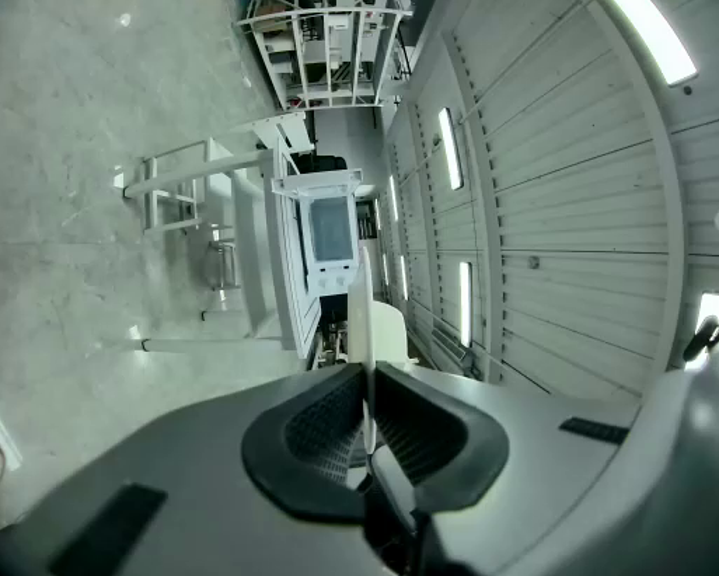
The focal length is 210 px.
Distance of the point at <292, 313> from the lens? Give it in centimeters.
71

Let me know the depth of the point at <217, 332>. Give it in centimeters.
137

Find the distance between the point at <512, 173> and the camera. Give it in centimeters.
179

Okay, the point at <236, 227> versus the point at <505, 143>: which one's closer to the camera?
point at <236, 227>

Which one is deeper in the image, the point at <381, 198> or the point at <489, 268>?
point at <381, 198>

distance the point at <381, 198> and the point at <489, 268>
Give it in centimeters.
305

